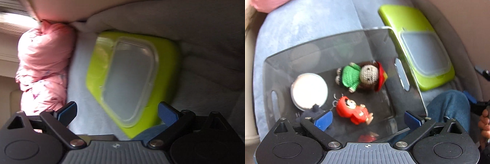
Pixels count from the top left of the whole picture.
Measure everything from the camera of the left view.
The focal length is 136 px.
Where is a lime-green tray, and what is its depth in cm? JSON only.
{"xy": [163, 50], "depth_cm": 23.3}
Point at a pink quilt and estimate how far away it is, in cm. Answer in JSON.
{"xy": [43, 61], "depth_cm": 74.9}
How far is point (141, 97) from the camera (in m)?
0.27
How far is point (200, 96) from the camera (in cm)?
17.5
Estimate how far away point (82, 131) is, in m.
0.60
